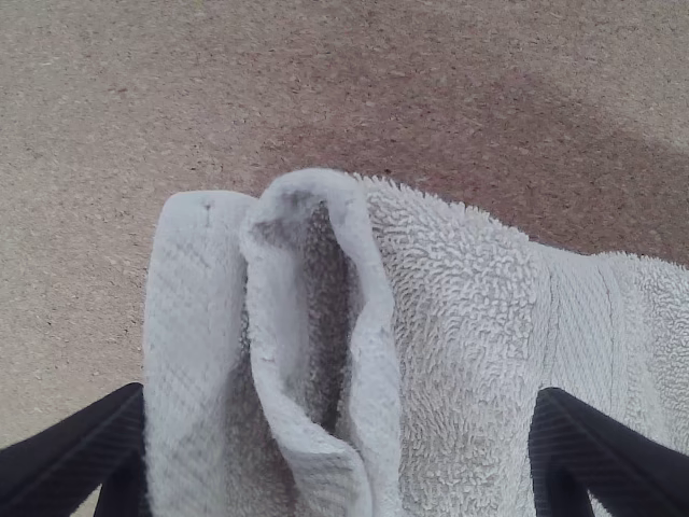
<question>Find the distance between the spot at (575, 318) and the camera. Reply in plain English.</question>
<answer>Roughly 16 cm.</answer>
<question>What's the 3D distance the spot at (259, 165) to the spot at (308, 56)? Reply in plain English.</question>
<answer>It's about 3 cm.</answer>
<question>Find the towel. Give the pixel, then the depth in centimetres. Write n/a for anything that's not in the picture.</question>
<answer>(463, 323), 15 cm</answer>
